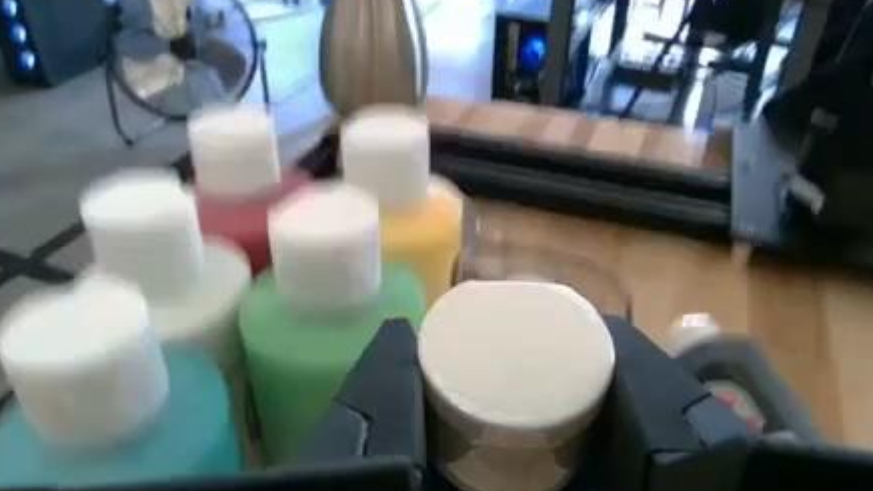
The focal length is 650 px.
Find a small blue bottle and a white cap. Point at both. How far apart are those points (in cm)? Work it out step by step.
Small blue bottle: at (113, 417), depth ≈ 12.4 cm
White cap: at (81, 359), depth ≈ 11.8 cm
Offset across the image ≈ 1.3 cm
Depth offset = 12.4 − 11.8 = 0.6 cm
Straight-line distance = √(offset across the image² + depth offset²) = √(1.3² + 0.6²) = 1.4 cm
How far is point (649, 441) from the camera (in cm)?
6.7
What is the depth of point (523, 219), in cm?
46.7
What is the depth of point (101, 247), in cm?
15.8
